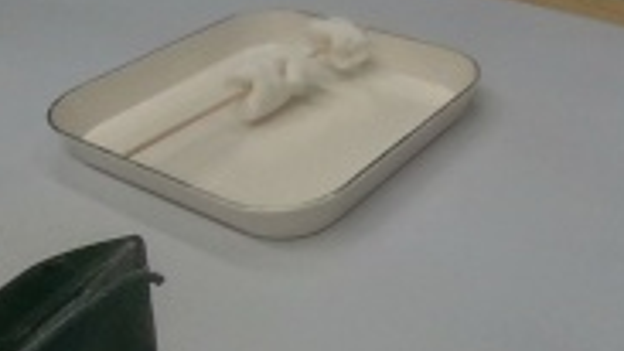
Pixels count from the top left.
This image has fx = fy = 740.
Judging from the image, how far is the spot at 485,155 from the spot at 5,175? (Unit: metres) Number only.
0.200

Check whether the spot at 5,175 lies at a greater depth than the spot at 5,32. Write 1 for yes and 0 for no.
0

Could you work out the distance between the spot at 520,110 and the spot at 393,97? (Unit: metres) Number only.
0.060

the camera and the spot at 8,25 more than 0.3 m apart? Write 1 for yes and 0 for no.
1

